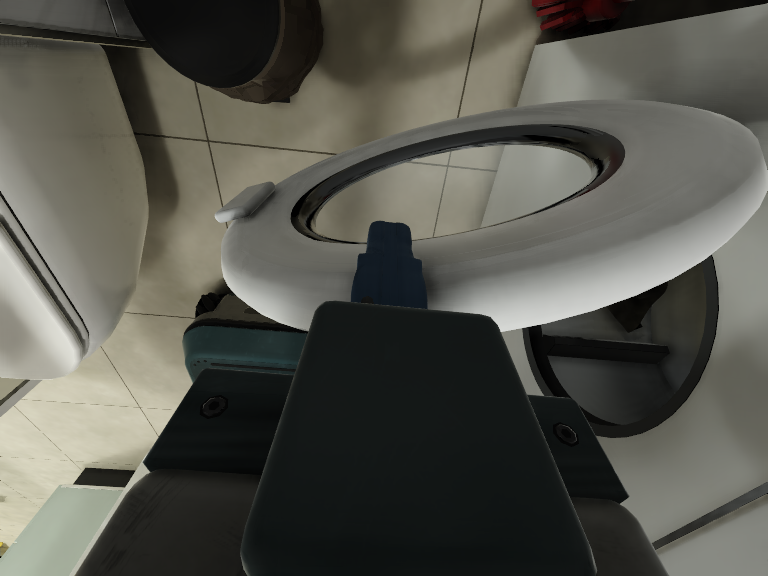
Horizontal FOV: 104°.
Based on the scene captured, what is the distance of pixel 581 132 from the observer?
30.6cm

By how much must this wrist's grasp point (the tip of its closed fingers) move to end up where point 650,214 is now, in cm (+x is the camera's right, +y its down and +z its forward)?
(12.2, -0.6, -2.4)

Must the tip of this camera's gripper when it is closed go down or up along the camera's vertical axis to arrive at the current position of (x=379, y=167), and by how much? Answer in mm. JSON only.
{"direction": "up", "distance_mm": 144}

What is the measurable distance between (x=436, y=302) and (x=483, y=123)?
0.379 metres

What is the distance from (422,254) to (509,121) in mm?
333

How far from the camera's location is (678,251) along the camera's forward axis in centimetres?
13.6

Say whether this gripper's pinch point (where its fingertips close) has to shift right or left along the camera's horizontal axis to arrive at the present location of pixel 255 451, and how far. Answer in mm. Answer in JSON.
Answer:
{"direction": "left", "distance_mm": 24}

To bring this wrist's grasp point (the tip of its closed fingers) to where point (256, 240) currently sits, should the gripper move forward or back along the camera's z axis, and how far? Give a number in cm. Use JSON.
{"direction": "forward", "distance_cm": 8.4}

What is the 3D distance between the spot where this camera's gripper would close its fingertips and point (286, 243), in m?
0.102

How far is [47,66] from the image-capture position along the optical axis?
1.405ft

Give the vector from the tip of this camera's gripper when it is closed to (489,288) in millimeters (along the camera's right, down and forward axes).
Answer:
(44, 29, -32)

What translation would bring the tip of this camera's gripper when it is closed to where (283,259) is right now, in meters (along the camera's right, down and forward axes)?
(-0.071, 0.009, 0.040)

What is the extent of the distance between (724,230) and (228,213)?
1.173 feet

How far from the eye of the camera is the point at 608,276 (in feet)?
0.434

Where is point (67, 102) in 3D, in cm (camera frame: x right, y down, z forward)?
(-48.0, -28.2, 46.1)

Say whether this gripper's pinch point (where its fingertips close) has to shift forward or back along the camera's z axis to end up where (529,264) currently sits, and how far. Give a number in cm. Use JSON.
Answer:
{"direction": "back", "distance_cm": 3.0}

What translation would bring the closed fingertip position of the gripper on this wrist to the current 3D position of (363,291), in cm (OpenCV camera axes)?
(-1.0, 3.0, -5.9)

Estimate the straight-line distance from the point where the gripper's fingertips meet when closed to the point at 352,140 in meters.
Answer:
0.664

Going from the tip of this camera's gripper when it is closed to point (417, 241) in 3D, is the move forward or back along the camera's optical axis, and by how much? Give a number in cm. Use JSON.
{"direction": "forward", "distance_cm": 2.0}

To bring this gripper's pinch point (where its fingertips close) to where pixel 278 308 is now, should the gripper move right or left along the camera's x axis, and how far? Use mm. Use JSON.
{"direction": "left", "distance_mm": 65}
